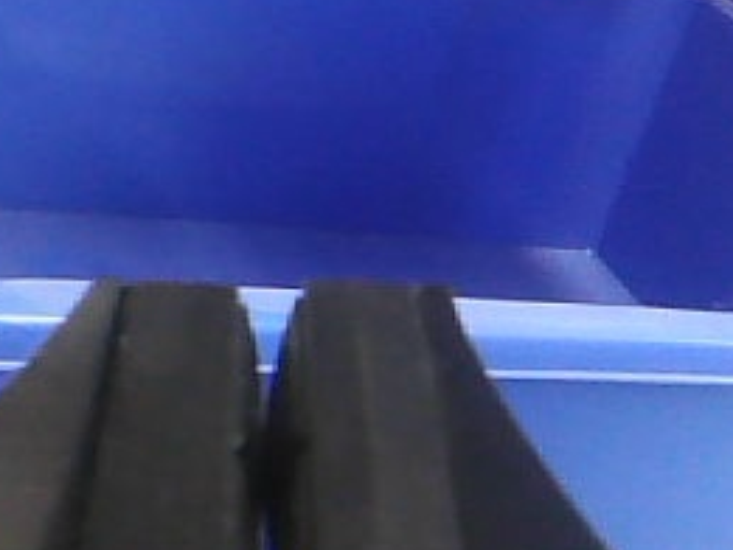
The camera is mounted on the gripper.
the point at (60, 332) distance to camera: 0.11 m.
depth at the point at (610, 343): 0.40 m.
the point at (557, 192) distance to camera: 0.79 m.
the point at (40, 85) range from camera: 0.65 m.
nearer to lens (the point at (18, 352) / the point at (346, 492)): The point at (346, 492).
